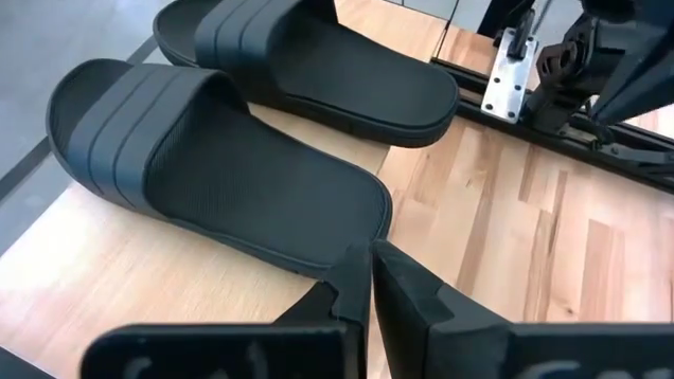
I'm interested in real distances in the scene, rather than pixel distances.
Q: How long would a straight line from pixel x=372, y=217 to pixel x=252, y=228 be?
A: My estimate is 0.072 m.
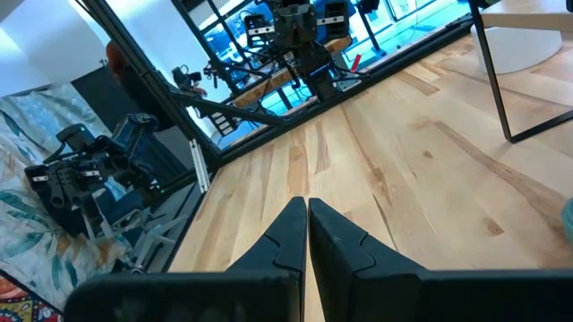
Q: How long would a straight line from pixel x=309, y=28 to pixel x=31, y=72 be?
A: My estimate is 3.920 m.
